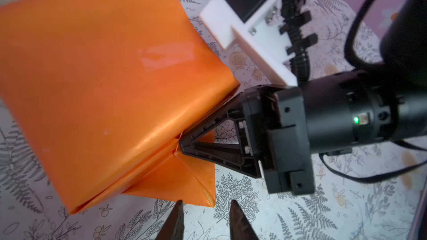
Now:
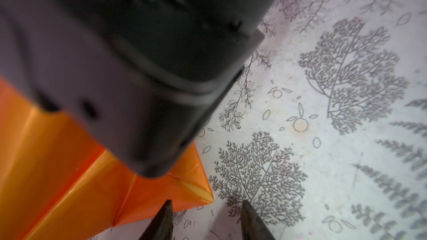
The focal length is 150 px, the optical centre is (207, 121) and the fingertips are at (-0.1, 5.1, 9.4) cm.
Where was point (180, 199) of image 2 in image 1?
[190, 195]
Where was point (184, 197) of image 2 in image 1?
[193, 195]
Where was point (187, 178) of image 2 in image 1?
[203, 184]
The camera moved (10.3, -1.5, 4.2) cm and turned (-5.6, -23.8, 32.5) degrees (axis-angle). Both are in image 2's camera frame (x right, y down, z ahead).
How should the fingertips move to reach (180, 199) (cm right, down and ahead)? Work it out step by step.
Match in image 1: (190, 195)
Lens distortion: small
Without the rotation = (190, 195) rotated by (5.6, 23.8, -32.5) degrees = (292, 164)
Disparity in x = 292 - 180 = 112 px
Pixels from centre = 292 - 207 = 85 px
Depth = (focal length * move right - pixels from centre * move ahead) / disparity = (150 * 10.3 - 85 * 4.2) / 112 = (1545 - 357) / 112 = 1188 / 112 = 10.6 cm
Right of the camera: about -1.9 cm
Down from the camera: about 5.1 cm
Offset = (right, down, depth) - fingertips = (-1.9, 5.1, 10.6) - (-0.1, 5.1, 9.4) = (-1.8, 0.0, 1.2) cm
Is that point where the fingertips would close? maybe
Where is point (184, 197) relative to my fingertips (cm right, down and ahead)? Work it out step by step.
Match in image 1: (193, 195)
Lens distortion: small
Without the rotation = (193, 195) rotated by (5.6, 23.8, -32.5) degrees = (295, 162)
Disparity in x = 295 - 184 = 111 px
Pixels from centre = 295 - 207 = 88 px
Depth = (focal length * move right - pixels from centre * move ahead) / disparity = (150 * 10.3 - 88 * 4.2) / 111 = (1545 - 369.6) / 111 = 1175.4 / 111 = 10.6 cm
Right of the camera: about -1.6 cm
Down from the camera: about 4.9 cm
Offset = (right, down, depth) - fingertips = (-1.6, 4.9, 10.6) - (-0.1, 5.1, 9.4) = (-1.5, -0.2, 1.2) cm
Is that point where the fingertips would close? maybe
